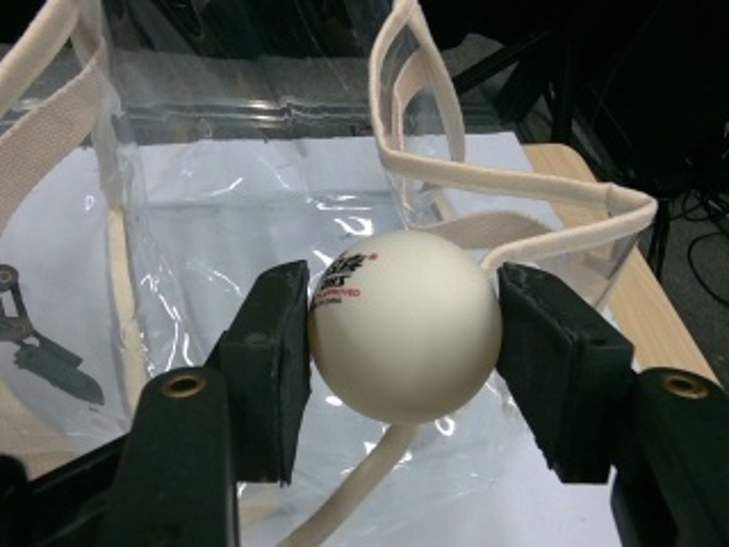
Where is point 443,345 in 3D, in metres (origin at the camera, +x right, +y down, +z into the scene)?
(0.013, 0.012, 0.083)

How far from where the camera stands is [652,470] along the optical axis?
0.208ft

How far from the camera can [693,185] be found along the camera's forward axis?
59.59 inches

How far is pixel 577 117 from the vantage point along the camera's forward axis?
1.470 metres

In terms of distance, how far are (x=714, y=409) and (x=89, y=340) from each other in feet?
0.986

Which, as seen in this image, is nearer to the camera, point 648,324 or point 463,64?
point 648,324

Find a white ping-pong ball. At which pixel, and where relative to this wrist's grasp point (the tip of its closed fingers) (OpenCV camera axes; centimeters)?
[406,327], offset (-0.2, 0.3, -2.9)

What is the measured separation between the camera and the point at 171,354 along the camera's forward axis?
291 mm

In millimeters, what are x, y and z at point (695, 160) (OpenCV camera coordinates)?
(1006, -342, 1492)

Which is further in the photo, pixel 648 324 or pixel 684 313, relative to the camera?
pixel 684 313

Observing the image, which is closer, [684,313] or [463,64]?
[684,313]

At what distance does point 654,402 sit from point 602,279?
15.6cm

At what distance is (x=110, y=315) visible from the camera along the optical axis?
29.4 centimetres

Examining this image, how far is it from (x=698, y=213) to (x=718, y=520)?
72.40 inches

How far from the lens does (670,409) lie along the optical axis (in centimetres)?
6.2

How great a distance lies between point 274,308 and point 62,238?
0.946 feet

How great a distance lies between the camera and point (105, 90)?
0.186 m

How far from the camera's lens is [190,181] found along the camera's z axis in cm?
35.3
